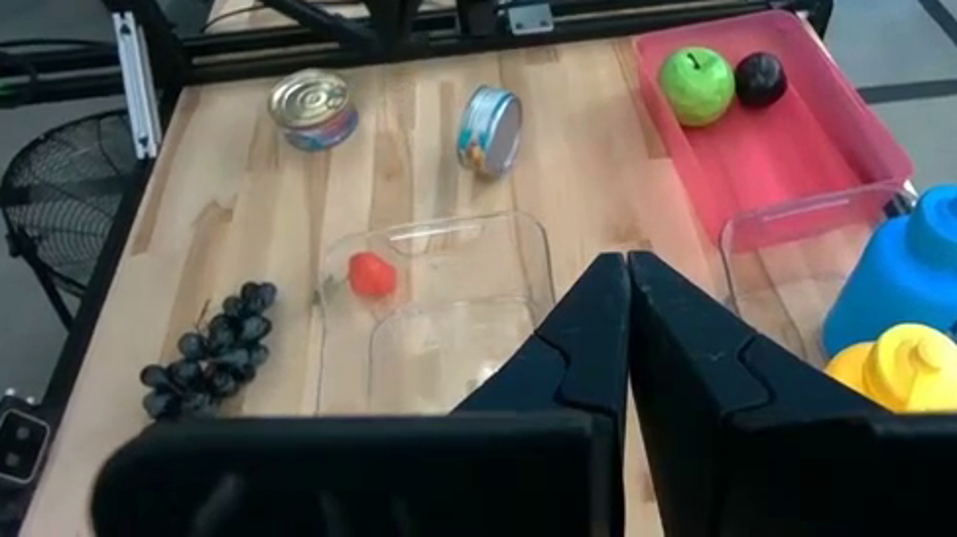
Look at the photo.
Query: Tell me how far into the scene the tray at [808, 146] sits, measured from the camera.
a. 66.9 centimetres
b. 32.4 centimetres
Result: a
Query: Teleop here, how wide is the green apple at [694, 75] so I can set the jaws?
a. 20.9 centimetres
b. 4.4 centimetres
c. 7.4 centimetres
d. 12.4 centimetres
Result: c
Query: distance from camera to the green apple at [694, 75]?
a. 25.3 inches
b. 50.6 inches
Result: a
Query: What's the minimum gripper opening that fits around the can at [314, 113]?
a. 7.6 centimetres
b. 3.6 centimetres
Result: a
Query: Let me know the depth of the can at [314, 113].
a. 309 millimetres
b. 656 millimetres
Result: b
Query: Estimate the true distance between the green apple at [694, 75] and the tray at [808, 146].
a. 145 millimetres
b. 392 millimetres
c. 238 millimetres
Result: a
